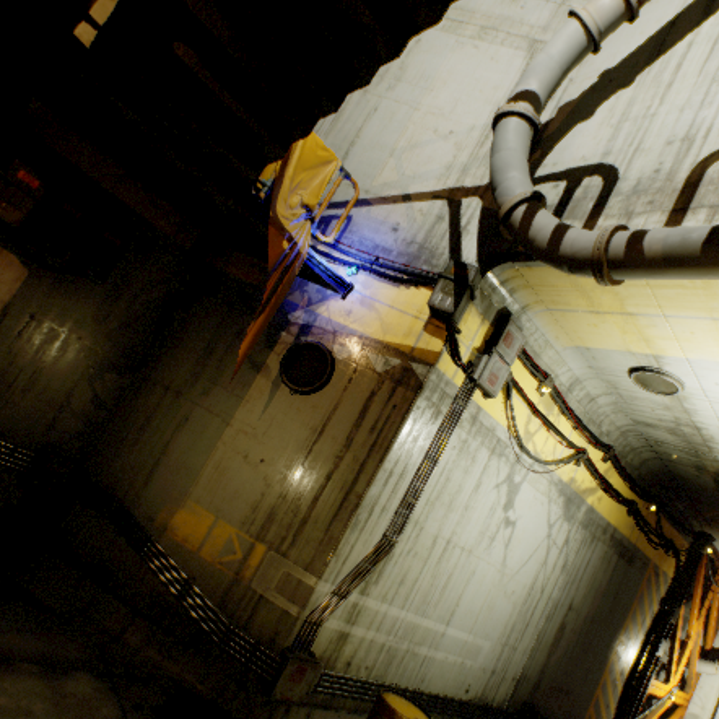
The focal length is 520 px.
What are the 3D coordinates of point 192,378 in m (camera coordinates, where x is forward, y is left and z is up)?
(8.11, 2.55, -0.33)

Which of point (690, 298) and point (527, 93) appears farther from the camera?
point (527, 93)

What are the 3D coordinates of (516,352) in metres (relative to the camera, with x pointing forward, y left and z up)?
(8.11, -2.47, 0.08)

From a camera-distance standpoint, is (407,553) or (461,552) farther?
(461,552)

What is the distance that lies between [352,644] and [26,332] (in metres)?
6.34

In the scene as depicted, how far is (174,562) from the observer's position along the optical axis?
278 inches

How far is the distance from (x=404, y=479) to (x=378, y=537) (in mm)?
901

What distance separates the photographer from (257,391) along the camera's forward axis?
25.6ft

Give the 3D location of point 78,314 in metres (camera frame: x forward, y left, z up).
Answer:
(7.85, 4.08, 0.61)

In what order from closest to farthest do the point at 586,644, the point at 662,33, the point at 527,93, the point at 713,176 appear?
the point at 713,176, the point at 527,93, the point at 662,33, the point at 586,644

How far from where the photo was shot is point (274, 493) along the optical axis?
719 centimetres

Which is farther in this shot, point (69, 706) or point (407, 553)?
point (407, 553)

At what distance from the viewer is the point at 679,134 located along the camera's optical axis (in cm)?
646

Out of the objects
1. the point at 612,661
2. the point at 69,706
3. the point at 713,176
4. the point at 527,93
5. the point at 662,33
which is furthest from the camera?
the point at 612,661

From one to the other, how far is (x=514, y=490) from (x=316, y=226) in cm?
559

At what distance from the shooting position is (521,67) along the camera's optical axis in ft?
29.2

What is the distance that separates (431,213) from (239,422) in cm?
433

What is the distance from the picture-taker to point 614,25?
697 centimetres

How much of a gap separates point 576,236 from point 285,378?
4.28m

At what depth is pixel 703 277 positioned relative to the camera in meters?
4.88

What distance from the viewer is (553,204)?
733 cm

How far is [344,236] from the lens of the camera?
333 inches

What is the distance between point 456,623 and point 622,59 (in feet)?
30.3
